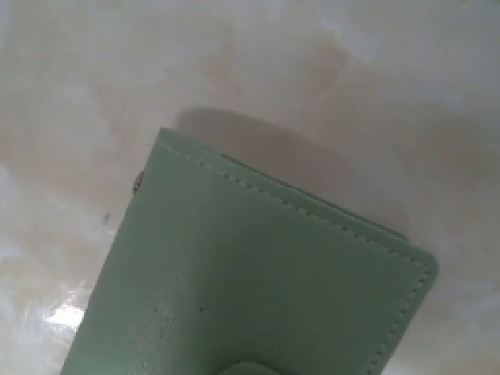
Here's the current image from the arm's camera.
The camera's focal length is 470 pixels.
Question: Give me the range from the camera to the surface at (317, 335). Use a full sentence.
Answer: The distance between the lens and the surface at (317, 335) is 11.1 cm.

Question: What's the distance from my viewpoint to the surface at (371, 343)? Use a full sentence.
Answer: Looking through the camera, the surface at (371, 343) is about 11.1 cm away.

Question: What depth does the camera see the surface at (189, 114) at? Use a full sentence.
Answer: The estimated depth of the surface at (189, 114) from the camera is 13.2 cm.

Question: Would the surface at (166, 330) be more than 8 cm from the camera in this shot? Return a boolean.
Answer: True

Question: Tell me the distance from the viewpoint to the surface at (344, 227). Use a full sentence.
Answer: The z-distance from the camera to the surface at (344, 227) is 11.0 cm.

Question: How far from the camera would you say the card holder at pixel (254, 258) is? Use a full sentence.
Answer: The card holder at pixel (254, 258) appears at a camera distance of 11.1 cm.

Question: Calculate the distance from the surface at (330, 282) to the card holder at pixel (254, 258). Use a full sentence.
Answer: The vector from the surface at (330, 282) to the card holder at pixel (254, 258) has a length of 1.9 cm.

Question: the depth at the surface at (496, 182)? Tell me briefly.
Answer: The depth at the surface at (496, 182) is 12.7 cm.

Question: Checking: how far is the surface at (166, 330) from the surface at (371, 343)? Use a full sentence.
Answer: The actual distance between the surface at (166, 330) and the surface at (371, 343) is close to 5.0 cm.

